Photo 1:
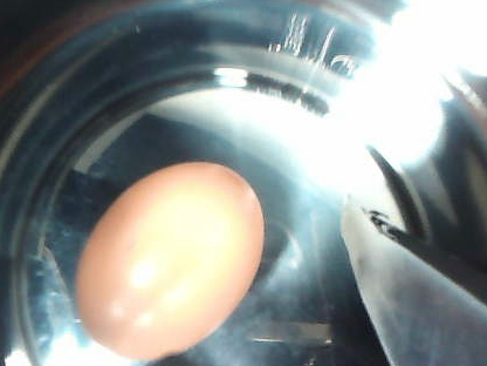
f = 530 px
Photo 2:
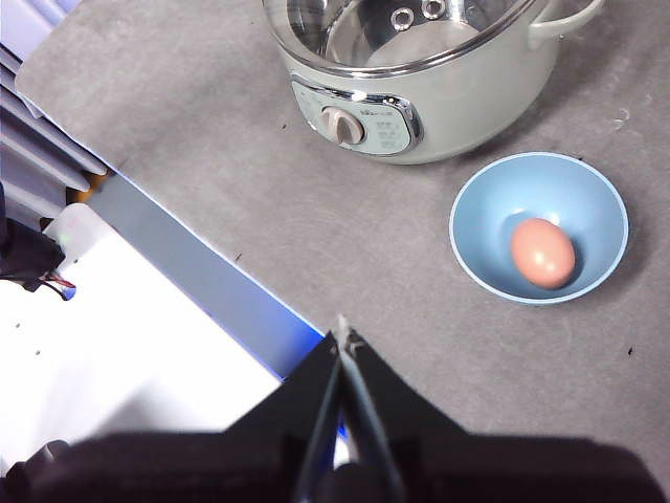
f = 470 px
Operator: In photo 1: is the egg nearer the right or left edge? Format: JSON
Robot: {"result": "left"}
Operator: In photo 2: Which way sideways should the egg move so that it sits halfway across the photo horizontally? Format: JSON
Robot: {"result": "left"}
